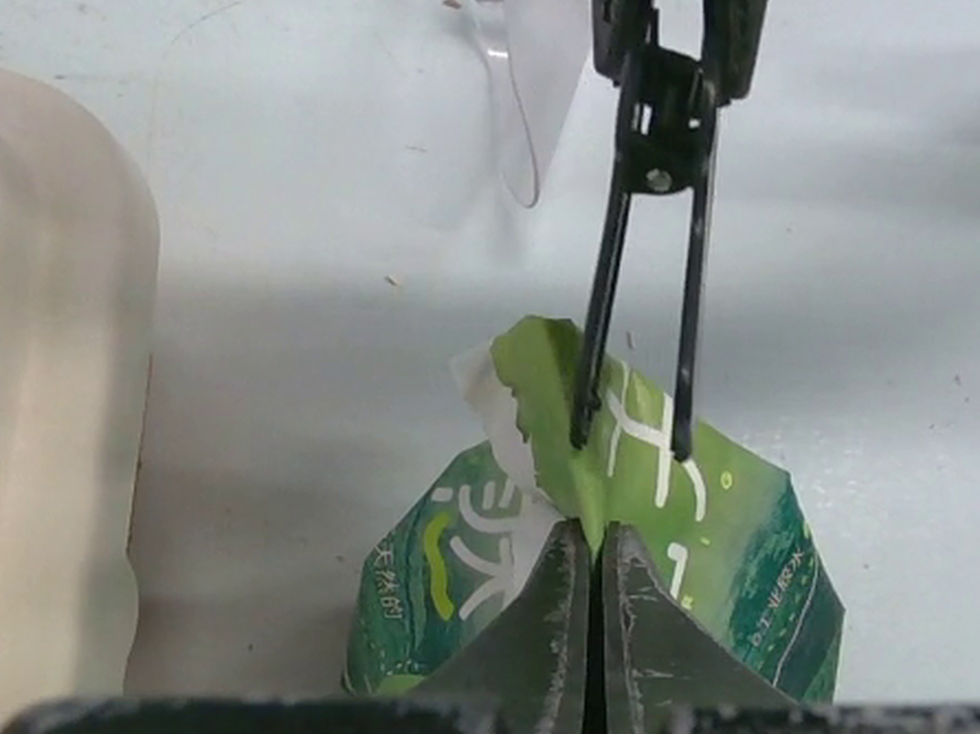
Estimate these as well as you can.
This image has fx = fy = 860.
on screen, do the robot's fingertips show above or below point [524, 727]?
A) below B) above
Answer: B)
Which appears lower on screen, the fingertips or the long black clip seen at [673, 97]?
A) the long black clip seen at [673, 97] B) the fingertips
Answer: B)
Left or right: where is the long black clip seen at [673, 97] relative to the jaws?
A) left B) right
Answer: B)
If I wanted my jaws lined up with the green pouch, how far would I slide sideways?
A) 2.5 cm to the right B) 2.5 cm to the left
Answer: A)
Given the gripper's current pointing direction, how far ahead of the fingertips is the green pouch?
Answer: 2.2 cm.
